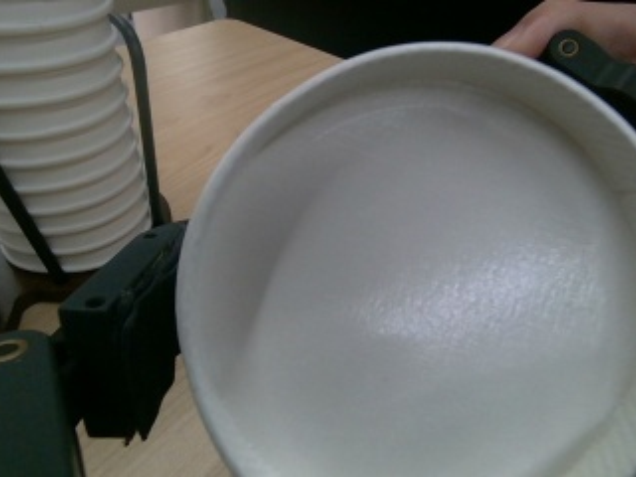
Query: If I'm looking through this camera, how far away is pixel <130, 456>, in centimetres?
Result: about 18.7 cm
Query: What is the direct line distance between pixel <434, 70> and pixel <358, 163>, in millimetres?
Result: about 22 mm
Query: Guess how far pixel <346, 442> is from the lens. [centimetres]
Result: about 8.0 cm
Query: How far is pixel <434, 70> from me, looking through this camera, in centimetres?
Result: about 7.8 cm
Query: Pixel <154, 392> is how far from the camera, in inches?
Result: about 3.0 in
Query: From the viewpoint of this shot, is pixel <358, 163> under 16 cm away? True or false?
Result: true
